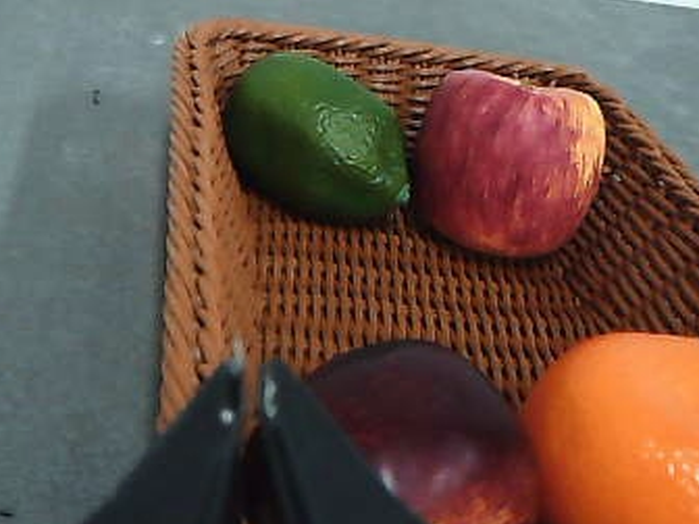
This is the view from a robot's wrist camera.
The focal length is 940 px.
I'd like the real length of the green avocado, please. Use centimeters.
It comes to about 8.3 centimeters.
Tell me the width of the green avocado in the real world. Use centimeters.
Just about 5.8 centimeters.
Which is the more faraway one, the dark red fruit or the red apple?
I'd go with the red apple.
